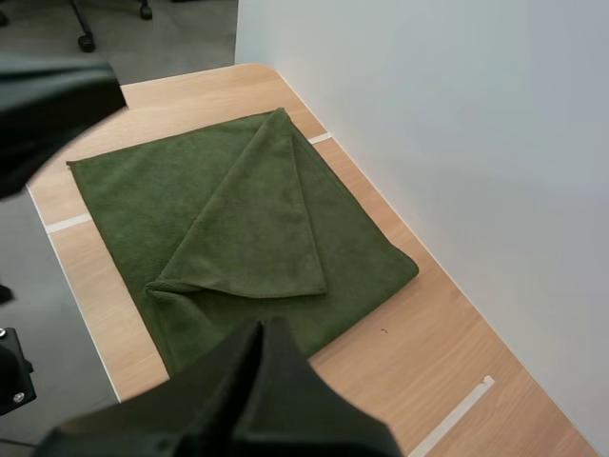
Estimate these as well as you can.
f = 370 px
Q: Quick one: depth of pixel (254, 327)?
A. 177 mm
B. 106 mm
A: B.
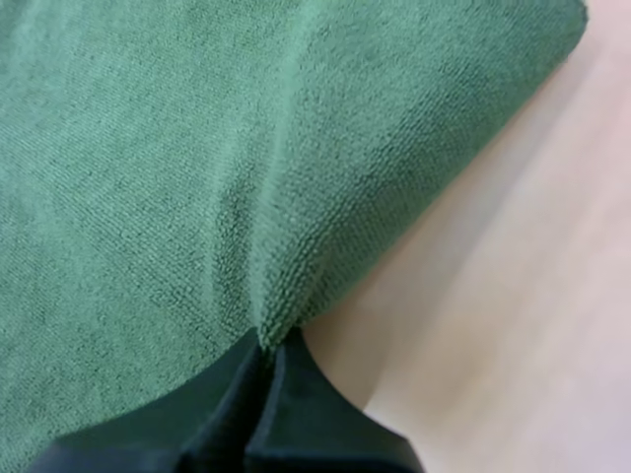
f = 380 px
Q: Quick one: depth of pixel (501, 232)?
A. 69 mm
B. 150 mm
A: B.
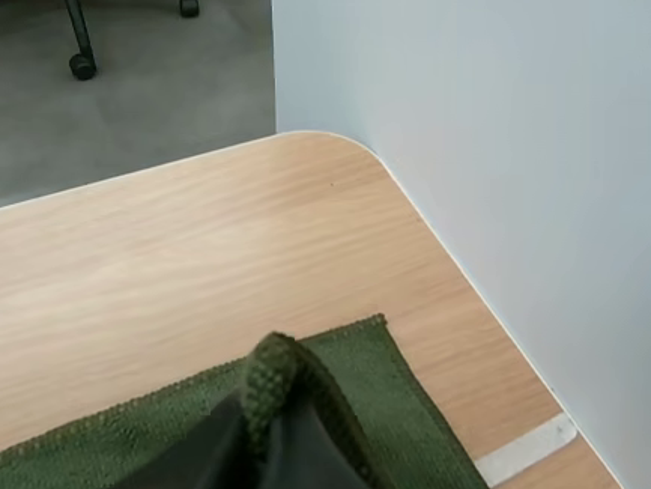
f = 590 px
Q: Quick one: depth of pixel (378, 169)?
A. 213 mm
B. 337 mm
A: B.
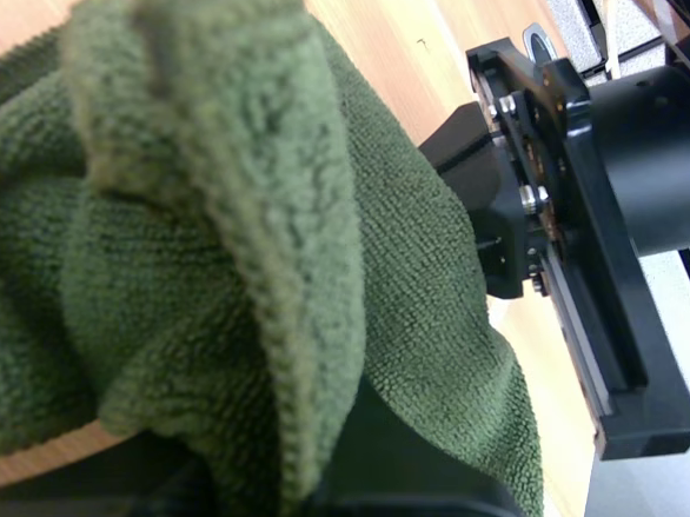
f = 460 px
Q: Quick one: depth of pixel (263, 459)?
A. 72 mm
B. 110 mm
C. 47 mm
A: A.
